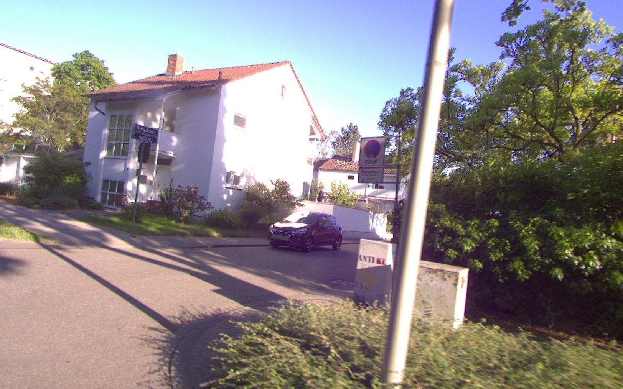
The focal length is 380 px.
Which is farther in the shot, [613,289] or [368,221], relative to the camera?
[368,221]

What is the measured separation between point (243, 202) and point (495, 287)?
15.4 metres

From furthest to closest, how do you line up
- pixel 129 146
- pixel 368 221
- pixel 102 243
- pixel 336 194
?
pixel 336 194 > pixel 368 221 > pixel 129 146 > pixel 102 243

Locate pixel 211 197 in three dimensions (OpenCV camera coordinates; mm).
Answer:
(-4748, 151, 18340)

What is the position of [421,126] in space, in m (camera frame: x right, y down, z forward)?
(0.70, -0.42, 2.40)

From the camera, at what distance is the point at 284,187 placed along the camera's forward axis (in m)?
19.0

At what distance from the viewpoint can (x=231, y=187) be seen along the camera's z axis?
63.8 feet

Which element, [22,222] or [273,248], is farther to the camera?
[273,248]

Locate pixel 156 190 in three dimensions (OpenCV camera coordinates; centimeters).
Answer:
(-814, -18, 2034)

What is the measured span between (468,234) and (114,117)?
20.2 metres

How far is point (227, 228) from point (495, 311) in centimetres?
1202

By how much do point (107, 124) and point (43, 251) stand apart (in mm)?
14154

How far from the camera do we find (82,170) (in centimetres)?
2366

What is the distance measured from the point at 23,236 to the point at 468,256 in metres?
9.97

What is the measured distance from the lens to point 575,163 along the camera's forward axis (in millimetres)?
6995

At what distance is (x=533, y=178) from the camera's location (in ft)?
22.4

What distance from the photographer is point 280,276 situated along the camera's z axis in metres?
8.68

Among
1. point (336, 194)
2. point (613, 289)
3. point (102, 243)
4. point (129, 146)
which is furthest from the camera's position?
point (336, 194)

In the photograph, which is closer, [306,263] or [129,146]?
[306,263]

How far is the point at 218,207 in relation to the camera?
18724mm

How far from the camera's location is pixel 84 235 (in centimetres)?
1100

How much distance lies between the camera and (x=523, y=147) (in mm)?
9752

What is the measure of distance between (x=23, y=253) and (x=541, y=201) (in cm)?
1001
